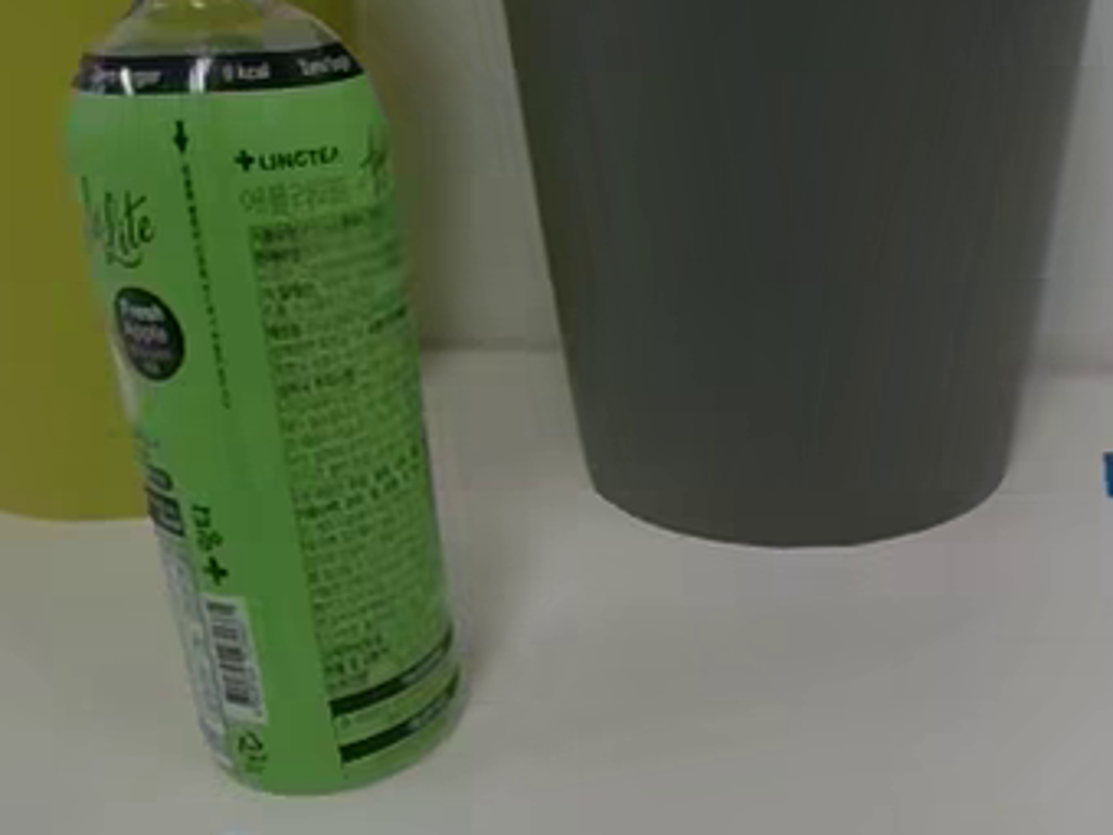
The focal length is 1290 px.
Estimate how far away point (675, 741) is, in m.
0.324
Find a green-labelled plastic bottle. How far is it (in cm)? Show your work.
Position in the image: (266, 374)
Endpoints: (107, 330), (405, 286)
Span in pixels = sqrt((405 - 107)**2 + (330 - 286)**2) = 301 px
True span ~ 6.1 cm
Distance = focal length * true span / span in pixels = 1290 * 6.1 / 301 = 26.1 cm
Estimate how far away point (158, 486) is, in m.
0.276
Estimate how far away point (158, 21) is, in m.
0.243
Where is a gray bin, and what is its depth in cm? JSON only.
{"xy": [800, 116], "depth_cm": 35.0}
